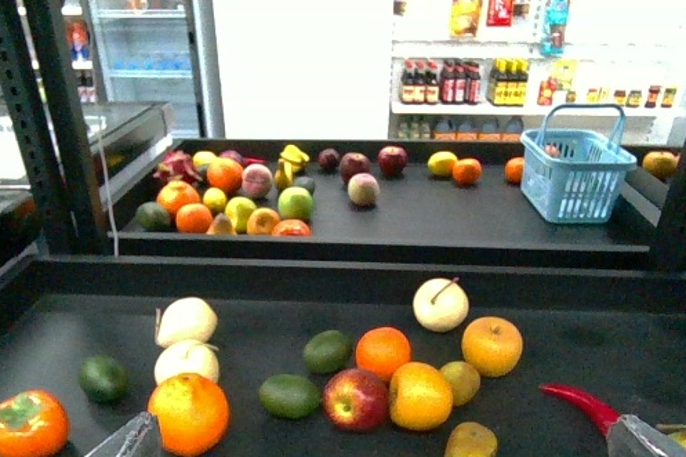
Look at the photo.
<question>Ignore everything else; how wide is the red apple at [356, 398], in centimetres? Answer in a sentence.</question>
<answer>The width of the red apple at [356, 398] is 8.2 centimetres.</answer>
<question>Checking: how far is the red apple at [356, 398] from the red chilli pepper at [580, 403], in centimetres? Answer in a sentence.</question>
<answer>The direct distance between the red apple at [356, 398] and the red chilli pepper at [580, 403] works out to 31.5 centimetres.</answer>
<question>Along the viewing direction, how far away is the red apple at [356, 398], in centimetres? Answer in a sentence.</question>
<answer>The red apple at [356, 398] is at a depth of 67.7 centimetres.</answer>
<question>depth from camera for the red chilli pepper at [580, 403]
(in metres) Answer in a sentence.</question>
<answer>Seen from the camera, the red chilli pepper at [580, 403] lies at a depth of 0.745 metres.</answer>
